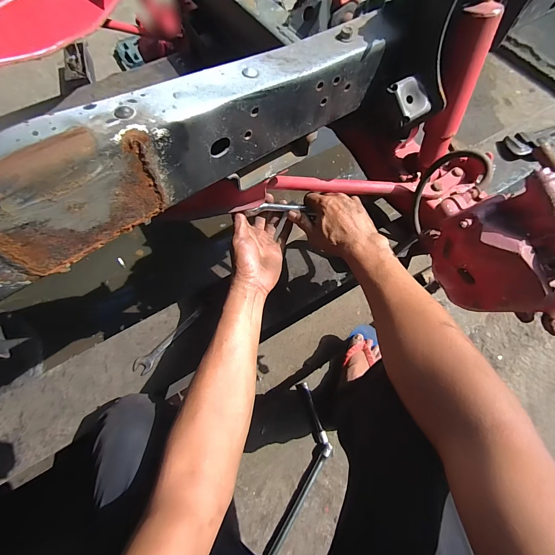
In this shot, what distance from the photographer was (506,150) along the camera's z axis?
0.682 m

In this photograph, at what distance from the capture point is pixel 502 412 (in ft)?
0.768

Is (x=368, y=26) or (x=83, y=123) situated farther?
(x=368, y=26)

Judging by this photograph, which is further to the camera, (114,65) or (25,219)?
(114,65)

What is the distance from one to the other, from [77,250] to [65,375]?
0.339 m

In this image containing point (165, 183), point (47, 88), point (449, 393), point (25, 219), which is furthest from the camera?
point (47, 88)

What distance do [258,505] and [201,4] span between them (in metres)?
1.178

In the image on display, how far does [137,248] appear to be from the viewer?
39.84 inches

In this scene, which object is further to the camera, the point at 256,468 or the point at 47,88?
the point at 47,88

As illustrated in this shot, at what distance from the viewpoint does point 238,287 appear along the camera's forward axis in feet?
1.417

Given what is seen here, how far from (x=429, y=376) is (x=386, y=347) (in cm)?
6.2

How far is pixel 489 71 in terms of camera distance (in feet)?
4.309

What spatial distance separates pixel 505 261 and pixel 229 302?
33.1 cm

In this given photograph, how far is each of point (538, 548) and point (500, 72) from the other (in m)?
1.766

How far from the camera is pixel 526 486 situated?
0.199 metres

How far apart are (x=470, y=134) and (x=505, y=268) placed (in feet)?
4.049

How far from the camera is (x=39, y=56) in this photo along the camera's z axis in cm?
59.7

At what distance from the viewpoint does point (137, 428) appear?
14.56 inches

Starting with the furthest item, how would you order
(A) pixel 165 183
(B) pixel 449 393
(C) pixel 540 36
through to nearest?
(C) pixel 540 36
(A) pixel 165 183
(B) pixel 449 393

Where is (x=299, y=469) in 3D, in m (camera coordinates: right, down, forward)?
(0.054, 0.465, 0.725)

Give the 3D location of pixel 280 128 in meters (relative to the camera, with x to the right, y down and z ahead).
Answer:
(0.003, -0.176, 0.352)

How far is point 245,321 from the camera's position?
0.417 metres

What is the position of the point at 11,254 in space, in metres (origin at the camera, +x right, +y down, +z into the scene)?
(-0.218, -0.019, 0.245)
